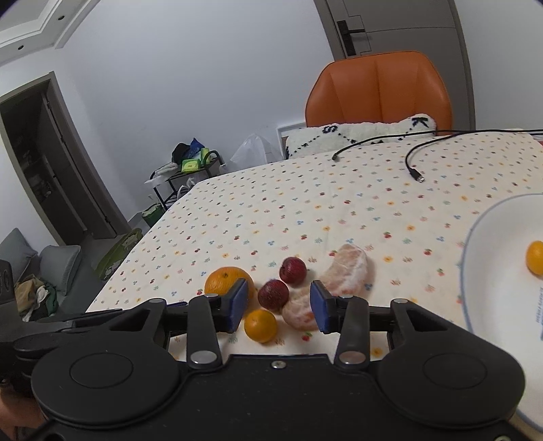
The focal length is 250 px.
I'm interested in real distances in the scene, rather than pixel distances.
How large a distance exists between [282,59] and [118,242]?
2.402m

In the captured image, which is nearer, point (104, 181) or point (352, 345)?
point (352, 345)

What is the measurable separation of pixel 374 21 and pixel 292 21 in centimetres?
50.0

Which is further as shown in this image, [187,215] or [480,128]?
[480,128]

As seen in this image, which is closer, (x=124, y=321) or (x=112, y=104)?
(x=124, y=321)

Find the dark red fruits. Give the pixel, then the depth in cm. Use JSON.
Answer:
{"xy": [273, 295], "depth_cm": 19.2}

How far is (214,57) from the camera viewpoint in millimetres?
1421

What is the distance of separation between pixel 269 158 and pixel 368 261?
4.717 ft

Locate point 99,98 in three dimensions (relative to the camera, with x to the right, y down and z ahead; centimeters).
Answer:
(-172.2, -120.3, 174.8)

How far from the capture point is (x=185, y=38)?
4.425ft

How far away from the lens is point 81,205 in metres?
2.398

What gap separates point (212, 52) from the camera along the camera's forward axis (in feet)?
4.591

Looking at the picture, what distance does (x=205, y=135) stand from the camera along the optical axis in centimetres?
181.4

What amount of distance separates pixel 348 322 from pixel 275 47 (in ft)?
5.548

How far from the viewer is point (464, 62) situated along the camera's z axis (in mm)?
1012

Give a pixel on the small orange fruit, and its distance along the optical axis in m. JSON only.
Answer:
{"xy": [260, 326], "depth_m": 0.173}

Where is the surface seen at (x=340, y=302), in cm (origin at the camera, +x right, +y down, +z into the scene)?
(2.5, 3.2, 9.7)

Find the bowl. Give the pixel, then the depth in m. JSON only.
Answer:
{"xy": [489, 271], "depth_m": 0.135}

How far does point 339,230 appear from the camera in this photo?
0.259 metres

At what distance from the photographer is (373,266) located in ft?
0.678
